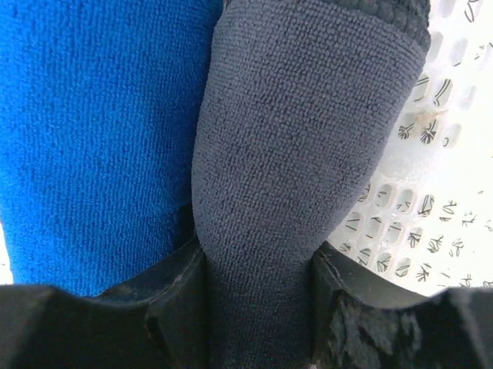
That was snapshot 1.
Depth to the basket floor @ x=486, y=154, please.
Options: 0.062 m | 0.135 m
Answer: 0.135 m
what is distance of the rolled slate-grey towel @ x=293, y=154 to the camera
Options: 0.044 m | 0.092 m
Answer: 0.092 m
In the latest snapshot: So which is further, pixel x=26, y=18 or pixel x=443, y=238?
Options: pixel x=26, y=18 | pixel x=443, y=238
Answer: pixel x=443, y=238
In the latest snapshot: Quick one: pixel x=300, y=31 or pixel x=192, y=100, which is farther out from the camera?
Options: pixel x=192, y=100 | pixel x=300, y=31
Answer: pixel x=192, y=100
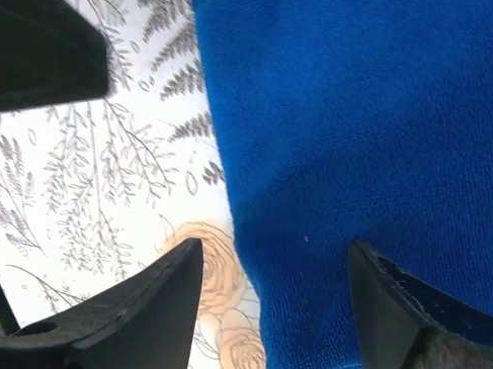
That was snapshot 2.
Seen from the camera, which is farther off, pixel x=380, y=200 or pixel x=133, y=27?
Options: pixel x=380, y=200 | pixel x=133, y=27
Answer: pixel x=133, y=27
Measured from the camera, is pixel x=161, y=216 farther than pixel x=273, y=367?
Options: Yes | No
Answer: Yes
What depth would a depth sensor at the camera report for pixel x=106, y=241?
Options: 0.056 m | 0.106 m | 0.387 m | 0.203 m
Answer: 0.203 m
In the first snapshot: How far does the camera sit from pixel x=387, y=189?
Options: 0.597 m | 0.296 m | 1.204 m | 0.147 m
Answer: 0.147 m
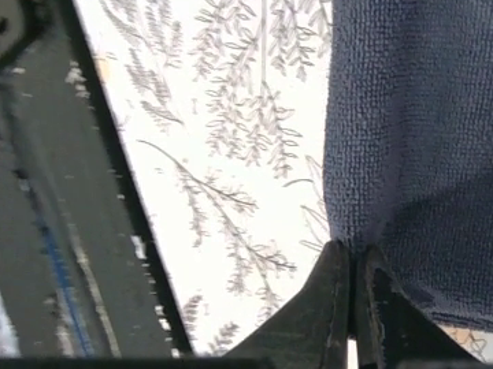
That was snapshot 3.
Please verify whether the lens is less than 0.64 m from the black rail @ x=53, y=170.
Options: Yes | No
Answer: Yes
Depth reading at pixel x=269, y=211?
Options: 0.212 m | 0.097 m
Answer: 0.212 m
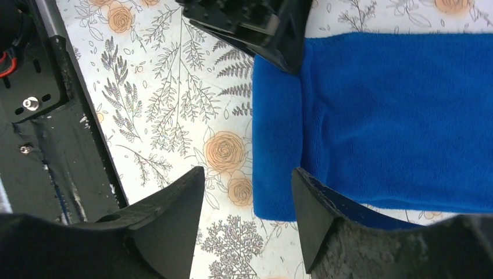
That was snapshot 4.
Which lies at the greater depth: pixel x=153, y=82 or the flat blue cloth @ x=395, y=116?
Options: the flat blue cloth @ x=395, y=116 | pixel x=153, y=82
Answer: pixel x=153, y=82
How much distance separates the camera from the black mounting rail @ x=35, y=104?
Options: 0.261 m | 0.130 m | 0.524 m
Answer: 0.261 m
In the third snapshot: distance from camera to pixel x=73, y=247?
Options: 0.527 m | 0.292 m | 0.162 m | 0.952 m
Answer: 0.292 m
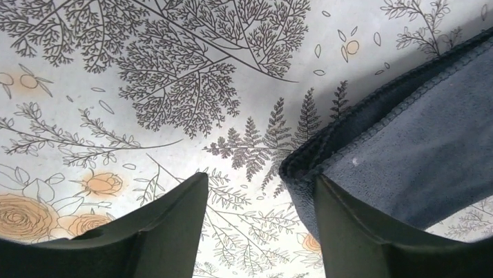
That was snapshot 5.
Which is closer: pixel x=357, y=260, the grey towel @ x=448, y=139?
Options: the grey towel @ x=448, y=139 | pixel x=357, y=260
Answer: pixel x=357, y=260
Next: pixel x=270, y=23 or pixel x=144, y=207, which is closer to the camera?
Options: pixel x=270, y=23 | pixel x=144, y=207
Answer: pixel x=144, y=207
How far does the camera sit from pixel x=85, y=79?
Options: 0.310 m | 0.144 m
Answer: 0.144 m
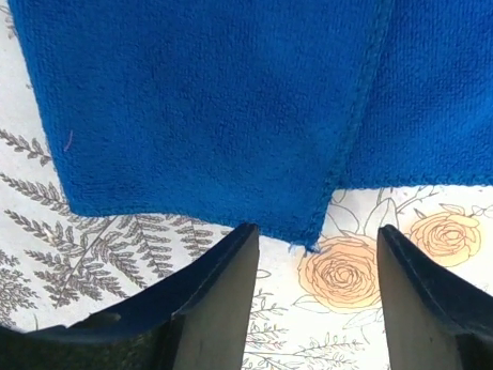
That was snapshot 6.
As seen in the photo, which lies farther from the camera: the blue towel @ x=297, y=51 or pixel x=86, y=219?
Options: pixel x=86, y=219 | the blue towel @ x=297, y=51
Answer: pixel x=86, y=219
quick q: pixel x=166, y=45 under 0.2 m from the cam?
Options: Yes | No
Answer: Yes
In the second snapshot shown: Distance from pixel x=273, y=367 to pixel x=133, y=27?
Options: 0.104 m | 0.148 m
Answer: 0.148 m
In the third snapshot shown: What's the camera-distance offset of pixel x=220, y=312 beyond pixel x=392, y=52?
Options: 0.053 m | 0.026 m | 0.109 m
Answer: 0.109 m
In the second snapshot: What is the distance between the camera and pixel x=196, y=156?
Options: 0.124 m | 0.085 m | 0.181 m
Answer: 0.181 m
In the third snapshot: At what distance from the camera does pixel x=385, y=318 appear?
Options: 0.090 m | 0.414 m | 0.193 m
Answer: 0.090 m
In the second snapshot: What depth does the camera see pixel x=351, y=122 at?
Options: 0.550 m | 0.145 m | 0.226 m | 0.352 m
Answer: 0.145 m
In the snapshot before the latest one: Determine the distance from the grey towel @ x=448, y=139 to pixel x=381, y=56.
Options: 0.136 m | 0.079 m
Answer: 0.079 m
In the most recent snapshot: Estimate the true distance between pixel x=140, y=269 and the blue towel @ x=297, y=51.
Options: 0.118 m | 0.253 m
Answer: 0.118 m
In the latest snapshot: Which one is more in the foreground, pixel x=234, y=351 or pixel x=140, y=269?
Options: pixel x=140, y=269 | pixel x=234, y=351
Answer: pixel x=234, y=351
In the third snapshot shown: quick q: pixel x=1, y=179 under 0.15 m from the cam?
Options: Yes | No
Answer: No
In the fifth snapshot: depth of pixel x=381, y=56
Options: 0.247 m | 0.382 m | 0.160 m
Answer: 0.160 m
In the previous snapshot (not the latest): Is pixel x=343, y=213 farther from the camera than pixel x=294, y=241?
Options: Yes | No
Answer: No
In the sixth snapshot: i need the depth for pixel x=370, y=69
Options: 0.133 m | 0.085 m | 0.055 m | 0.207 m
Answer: 0.133 m
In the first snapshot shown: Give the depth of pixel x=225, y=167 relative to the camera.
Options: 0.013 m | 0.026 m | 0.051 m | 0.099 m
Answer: 0.099 m
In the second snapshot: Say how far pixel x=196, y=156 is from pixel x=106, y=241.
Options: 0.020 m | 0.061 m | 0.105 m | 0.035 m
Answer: 0.061 m
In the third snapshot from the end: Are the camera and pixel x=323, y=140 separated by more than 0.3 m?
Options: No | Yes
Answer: No
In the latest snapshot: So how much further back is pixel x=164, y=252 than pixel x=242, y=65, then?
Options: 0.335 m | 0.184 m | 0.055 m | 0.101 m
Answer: 0.055 m
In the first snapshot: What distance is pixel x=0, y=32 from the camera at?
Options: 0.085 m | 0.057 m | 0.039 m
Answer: 0.085 m
